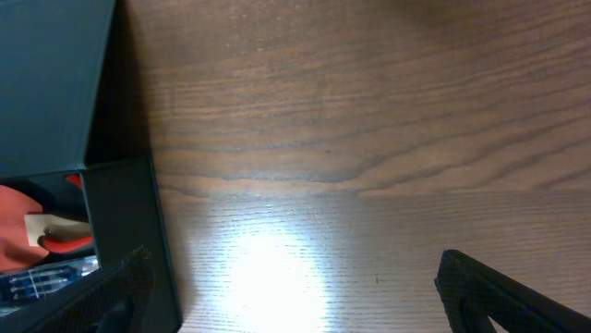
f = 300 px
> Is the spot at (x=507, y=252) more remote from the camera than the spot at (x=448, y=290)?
yes
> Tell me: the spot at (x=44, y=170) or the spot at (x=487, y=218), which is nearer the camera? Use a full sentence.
Comparing the spot at (x=44, y=170) and the spot at (x=487, y=218), the smaller distance from the camera belongs to the spot at (x=44, y=170).
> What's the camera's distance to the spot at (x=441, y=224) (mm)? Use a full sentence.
The spot at (x=441, y=224) has a depth from the camera of 259 mm.
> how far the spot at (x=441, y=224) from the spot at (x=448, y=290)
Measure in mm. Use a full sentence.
The distance from the spot at (x=441, y=224) to the spot at (x=448, y=290) is 189 mm.
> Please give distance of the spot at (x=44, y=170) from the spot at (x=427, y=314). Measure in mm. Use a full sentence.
Measured in 3D, the distance from the spot at (x=44, y=170) to the spot at (x=427, y=314) is 336 mm.
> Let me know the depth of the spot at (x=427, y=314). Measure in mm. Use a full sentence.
From the viewpoint of this photo, the spot at (x=427, y=314) is 272 mm away.
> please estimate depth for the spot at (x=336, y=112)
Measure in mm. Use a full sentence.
In camera coordinates, the spot at (x=336, y=112) has a depth of 260 mm.
